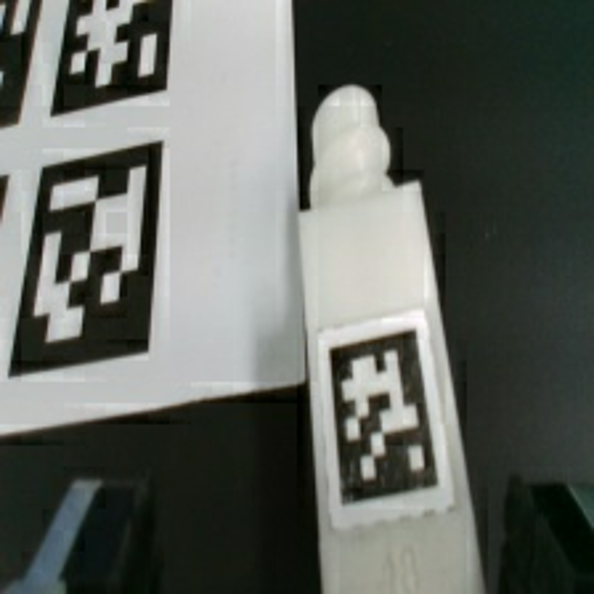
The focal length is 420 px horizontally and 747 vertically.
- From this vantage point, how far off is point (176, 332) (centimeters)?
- 13.0 cm.
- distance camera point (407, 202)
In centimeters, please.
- 9.9 cm.
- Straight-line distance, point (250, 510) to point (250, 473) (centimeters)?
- 0.6 cm.
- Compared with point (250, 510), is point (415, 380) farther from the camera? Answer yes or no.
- No.
